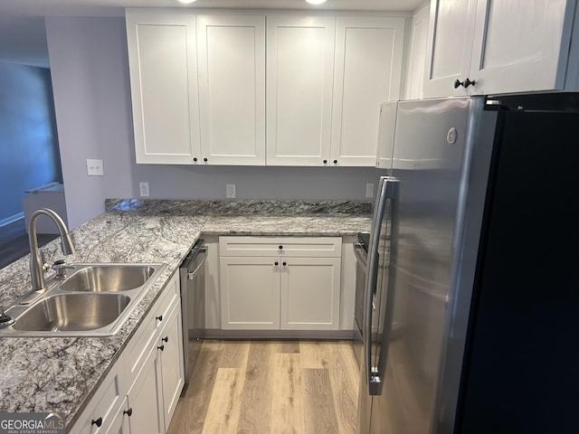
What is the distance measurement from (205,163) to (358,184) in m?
1.18

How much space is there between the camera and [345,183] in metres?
3.25

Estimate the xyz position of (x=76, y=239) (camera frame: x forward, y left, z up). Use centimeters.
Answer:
(253, 129, -13)

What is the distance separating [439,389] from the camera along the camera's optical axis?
1066 mm

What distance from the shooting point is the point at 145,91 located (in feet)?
9.09

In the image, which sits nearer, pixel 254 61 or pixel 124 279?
pixel 124 279

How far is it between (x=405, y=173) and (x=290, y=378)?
71.2 inches

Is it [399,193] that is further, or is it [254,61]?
[254,61]

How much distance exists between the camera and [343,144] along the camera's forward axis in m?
2.89

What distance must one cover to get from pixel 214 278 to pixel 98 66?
1742 millimetres

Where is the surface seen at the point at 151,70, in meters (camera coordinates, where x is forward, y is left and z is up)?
(2.73, 0.90, 0.96)

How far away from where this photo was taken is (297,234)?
283 centimetres

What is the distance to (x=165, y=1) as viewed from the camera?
2539mm

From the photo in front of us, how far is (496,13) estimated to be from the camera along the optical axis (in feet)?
4.12

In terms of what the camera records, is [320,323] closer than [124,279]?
No

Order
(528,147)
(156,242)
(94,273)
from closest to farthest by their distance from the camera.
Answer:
(528,147)
(94,273)
(156,242)

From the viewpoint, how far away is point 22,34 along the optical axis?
3605 mm

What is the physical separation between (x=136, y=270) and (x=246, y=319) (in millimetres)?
1124

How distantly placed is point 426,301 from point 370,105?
1.97m

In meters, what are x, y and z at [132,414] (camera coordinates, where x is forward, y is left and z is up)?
(1.53, 0.57, -0.72)

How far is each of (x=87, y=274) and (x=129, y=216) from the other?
1137mm

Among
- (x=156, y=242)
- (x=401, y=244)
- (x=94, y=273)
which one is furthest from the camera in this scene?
(x=156, y=242)

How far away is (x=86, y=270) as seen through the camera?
2.01m
